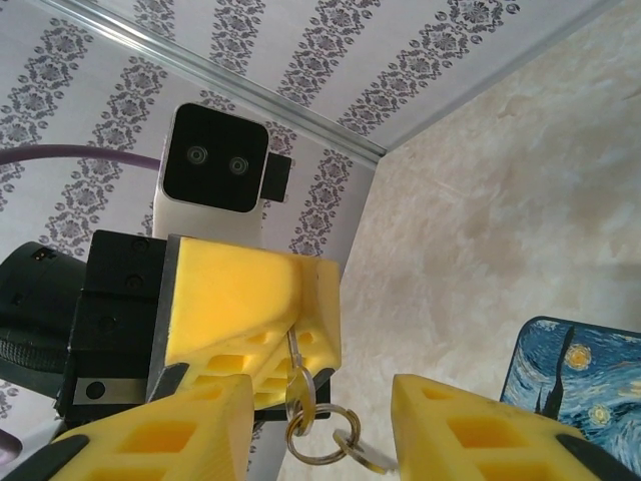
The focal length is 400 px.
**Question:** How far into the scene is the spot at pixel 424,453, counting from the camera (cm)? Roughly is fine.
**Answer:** around 7 centimeters

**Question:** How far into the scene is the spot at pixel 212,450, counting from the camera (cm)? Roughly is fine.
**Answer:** around 6 centimeters

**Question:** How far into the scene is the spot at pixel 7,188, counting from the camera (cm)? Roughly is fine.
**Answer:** around 64 centimeters

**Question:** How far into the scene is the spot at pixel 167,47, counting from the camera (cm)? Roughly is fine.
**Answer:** around 72 centimeters

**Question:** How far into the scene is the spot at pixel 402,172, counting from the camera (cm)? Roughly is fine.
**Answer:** around 67 centimeters

